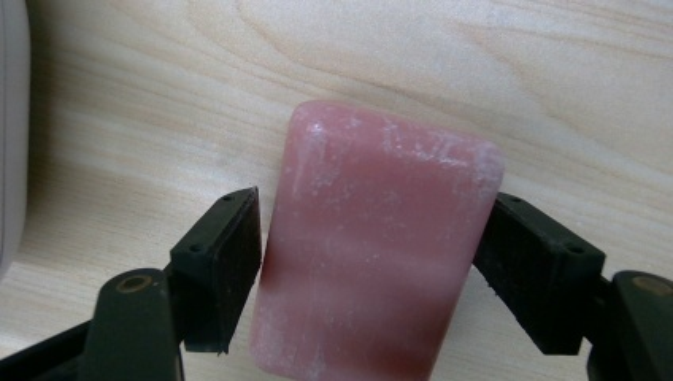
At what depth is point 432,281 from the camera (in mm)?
72

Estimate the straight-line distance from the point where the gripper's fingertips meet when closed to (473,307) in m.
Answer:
0.053

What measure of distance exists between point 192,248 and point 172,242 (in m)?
0.064

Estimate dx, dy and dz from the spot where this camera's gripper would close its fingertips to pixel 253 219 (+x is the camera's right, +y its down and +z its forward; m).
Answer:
(-0.030, 0.001, -0.026)

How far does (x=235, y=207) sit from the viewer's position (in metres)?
0.081

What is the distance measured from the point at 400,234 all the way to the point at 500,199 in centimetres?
3.4

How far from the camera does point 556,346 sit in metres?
0.069

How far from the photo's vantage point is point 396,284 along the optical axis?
0.239 feet

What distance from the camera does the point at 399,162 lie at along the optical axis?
68 mm

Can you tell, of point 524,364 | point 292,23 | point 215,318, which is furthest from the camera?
point 524,364

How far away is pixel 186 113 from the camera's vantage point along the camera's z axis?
0.361 ft

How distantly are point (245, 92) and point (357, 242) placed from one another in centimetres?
6.4

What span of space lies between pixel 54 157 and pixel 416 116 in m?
0.122

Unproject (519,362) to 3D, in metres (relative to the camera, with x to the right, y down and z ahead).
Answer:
(0.067, 0.063, 0.124)

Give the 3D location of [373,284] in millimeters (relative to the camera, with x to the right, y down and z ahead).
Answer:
(8, 20, 73)

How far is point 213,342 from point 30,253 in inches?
4.15

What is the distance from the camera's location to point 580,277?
65 mm

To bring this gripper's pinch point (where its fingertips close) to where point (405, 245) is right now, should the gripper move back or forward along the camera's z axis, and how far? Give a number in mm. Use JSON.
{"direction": "back", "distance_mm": 42}

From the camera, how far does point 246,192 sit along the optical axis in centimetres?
8.9

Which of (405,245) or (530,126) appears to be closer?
(405,245)

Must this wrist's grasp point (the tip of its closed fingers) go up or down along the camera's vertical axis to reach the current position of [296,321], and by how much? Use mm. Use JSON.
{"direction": "down", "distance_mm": 22}

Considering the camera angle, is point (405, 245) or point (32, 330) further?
point (32, 330)

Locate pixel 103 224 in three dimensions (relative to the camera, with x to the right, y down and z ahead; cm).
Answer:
(-8.2, 1.2, 12.1)

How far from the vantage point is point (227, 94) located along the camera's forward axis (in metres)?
0.108

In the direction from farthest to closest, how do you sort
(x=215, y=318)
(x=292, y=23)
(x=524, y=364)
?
(x=524, y=364) > (x=292, y=23) > (x=215, y=318)

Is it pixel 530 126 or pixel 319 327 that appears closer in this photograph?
pixel 319 327

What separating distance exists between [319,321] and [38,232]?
0.379ft
